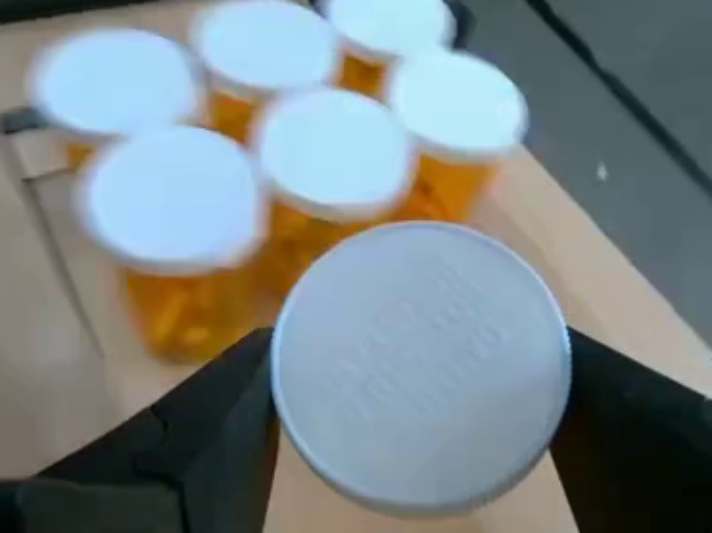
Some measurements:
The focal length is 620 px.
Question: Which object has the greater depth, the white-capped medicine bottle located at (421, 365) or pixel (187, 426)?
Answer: The white-capped medicine bottle located at (421, 365)

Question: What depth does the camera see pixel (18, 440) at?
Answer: 32.0 centimeters

